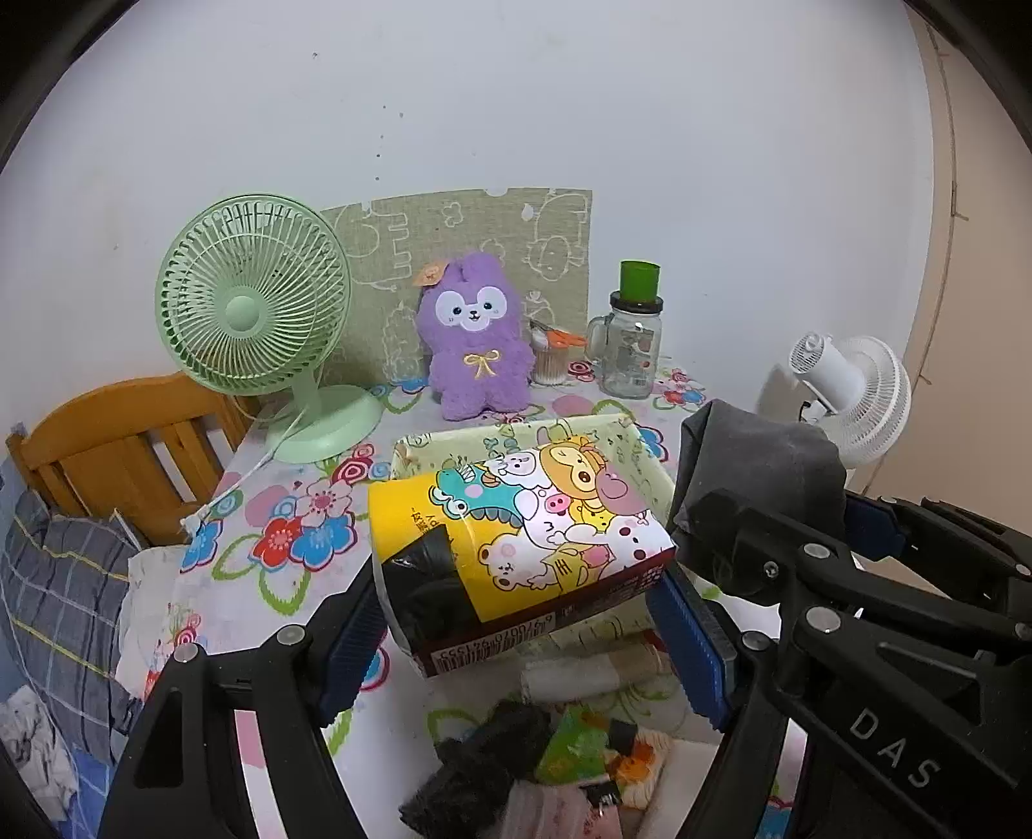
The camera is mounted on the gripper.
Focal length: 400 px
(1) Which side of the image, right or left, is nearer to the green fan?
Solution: left
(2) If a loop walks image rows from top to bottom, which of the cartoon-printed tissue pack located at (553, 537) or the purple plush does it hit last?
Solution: the cartoon-printed tissue pack
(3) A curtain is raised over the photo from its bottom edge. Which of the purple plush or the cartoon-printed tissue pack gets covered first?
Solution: the cartoon-printed tissue pack
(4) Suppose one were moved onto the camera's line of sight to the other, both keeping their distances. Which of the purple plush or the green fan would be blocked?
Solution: the purple plush
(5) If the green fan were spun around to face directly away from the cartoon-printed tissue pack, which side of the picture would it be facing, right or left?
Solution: left
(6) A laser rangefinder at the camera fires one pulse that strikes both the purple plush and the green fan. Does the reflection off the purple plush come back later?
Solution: yes
